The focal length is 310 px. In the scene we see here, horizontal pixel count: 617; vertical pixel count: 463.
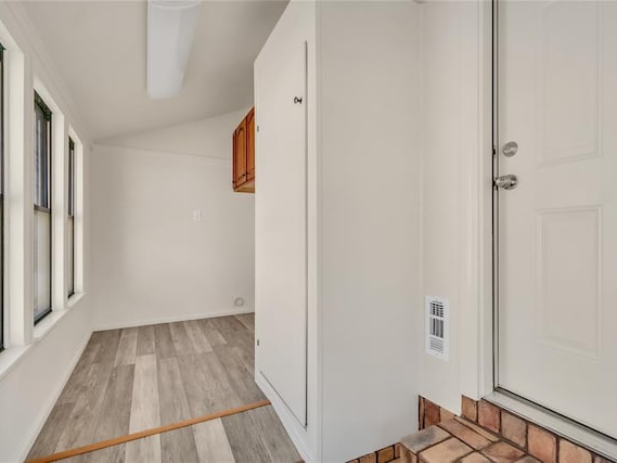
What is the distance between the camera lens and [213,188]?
406 cm

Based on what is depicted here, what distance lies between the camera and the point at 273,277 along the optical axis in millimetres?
1854

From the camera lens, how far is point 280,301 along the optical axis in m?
1.76

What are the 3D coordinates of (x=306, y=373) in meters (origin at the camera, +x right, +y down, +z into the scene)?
(-0.01, 0.66, 1.42)

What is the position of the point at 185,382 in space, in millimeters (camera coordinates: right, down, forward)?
(-861, 1065, 2193)

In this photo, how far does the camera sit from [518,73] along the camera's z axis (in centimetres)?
122

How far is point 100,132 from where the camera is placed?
3348 millimetres

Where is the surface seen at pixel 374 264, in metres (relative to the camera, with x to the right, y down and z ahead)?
(0.31, 0.15, 1.42)

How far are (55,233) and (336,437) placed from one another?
2.36m

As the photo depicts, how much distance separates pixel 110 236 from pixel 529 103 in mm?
3994

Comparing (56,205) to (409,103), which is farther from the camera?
(56,205)

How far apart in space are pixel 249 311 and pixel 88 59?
3187 mm

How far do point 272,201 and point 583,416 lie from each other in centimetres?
164

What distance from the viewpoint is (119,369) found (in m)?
2.44

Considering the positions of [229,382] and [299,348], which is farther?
[229,382]

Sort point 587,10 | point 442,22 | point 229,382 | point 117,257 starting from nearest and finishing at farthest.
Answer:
point 587,10 → point 442,22 → point 229,382 → point 117,257

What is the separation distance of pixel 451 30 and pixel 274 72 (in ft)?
3.07

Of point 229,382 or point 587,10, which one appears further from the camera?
point 229,382

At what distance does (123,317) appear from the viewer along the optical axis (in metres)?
3.60

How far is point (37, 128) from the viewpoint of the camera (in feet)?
6.90

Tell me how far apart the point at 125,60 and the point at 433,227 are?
7.43ft

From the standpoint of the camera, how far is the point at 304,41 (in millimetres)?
1406

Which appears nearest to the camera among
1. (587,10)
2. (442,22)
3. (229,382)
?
(587,10)
